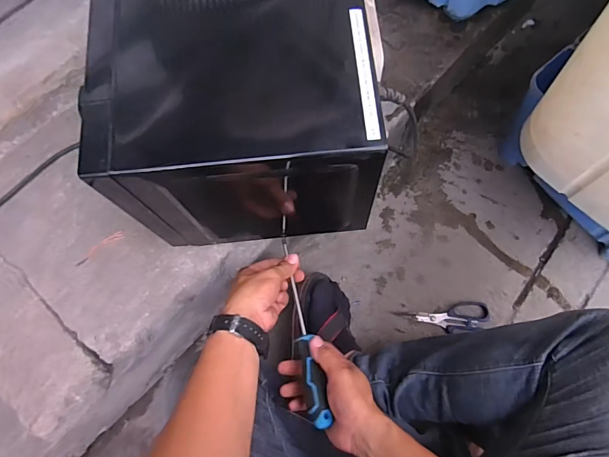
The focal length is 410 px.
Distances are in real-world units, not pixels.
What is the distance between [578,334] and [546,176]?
0.857ft

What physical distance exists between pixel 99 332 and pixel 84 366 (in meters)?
0.047

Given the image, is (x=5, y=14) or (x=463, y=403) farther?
(x=5, y=14)

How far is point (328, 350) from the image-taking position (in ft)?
1.682

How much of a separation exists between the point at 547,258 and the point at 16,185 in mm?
975

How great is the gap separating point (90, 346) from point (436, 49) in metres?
0.737

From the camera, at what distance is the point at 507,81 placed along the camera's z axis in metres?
0.921

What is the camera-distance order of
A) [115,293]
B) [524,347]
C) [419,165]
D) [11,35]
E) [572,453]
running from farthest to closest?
[419,165] > [11,35] > [115,293] > [524,347] > [572,453]

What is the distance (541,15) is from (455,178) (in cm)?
48.0

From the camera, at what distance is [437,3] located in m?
0.712

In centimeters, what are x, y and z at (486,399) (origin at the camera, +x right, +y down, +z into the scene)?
(22.9, 21.5, 49.3)

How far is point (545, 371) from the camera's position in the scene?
17.51 inches

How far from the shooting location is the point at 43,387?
1.932ft

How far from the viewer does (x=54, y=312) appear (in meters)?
0.631

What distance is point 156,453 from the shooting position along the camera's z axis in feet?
1.277

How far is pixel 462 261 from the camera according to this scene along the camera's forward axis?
80.8cm

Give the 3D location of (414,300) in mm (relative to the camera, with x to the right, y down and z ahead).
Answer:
(219, 142, 792)

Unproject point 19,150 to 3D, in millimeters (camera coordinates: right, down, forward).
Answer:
(-463, -127, 735)

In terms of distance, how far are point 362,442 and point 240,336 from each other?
0.182 m

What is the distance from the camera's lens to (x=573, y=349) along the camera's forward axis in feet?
1.420

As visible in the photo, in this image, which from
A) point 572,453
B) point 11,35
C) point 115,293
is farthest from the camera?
point 11,35

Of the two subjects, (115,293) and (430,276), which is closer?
(115,293)

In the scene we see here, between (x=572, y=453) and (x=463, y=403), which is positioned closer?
(x=572, y=453)
